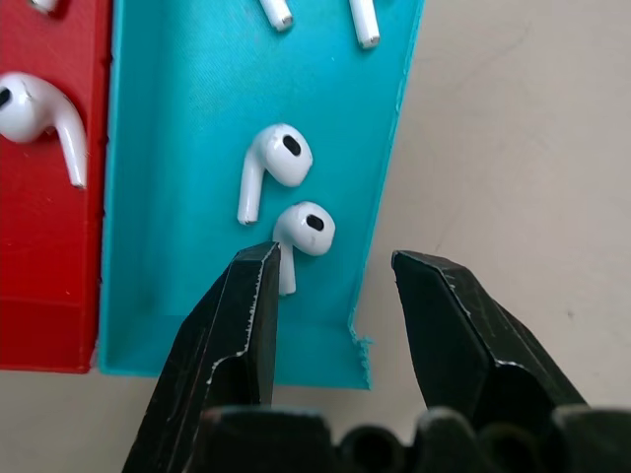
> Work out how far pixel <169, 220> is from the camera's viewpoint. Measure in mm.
I'd estimate 118 millimetres.
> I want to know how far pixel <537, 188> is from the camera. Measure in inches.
The depth is 5 inches.
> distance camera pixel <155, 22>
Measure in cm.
Close to 10 centimetres.
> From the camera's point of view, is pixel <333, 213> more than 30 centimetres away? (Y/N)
N
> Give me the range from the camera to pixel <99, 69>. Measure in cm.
It's 8 centimetres away.
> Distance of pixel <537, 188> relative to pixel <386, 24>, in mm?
I get 76 millimetres.
